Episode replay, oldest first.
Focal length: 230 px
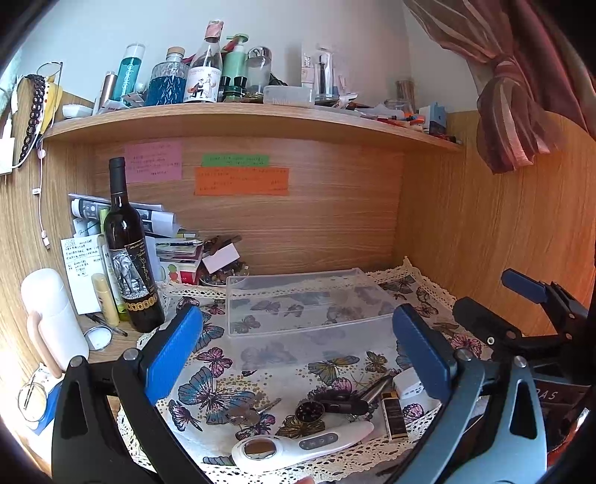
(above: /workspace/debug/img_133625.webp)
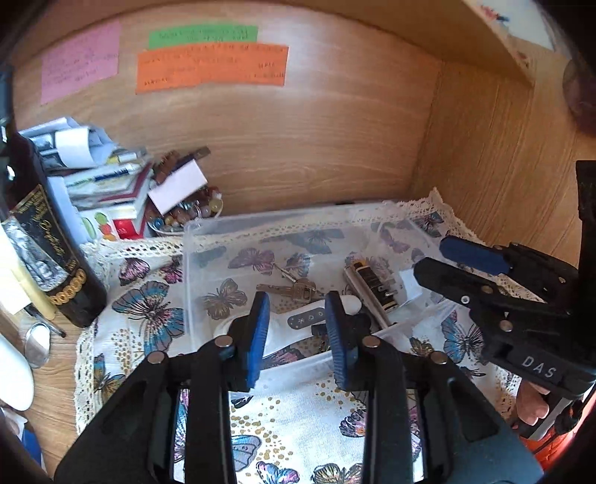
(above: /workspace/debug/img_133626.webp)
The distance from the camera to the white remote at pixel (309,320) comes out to 8 in.
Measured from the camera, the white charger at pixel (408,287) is 9 in away.
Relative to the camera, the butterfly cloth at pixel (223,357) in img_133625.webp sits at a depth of 11 in.
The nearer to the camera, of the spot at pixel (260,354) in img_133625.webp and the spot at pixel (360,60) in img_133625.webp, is the spot at pixel (260,354) in img_133625.webp.
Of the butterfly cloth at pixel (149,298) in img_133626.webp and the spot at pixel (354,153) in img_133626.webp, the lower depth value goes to the butterfly cloth at pixel (149,298) in img_133626.webp.
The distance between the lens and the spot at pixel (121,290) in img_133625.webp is 11 in.
